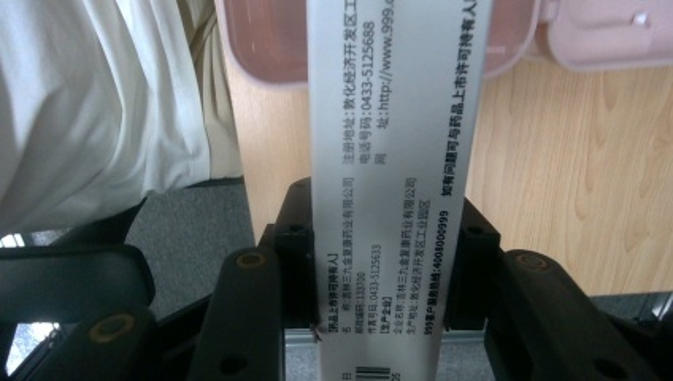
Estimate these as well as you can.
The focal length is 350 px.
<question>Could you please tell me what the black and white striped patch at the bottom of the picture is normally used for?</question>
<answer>It looks like a barcode, which is normally scanned to identify a product.</answer>
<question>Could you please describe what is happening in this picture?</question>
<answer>A black gripper is holding a long white box printed with Chinese text in front of a light wood-grain tabletop. Pink plastic containers sit at the top of the view, and white fabric, probably someone's clothing, is visible on the left. A grey floor can be seen beneath the table.</answer>
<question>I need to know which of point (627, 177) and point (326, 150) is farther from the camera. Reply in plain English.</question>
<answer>Between point (326, 150) and point (627, 177), the one that lies farther from the camera is point (627, 177).</answer>
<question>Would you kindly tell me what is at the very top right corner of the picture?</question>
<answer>It is a pale pink plastic piece with a rounded corner, which looks like a lid or part of a container.</answer>
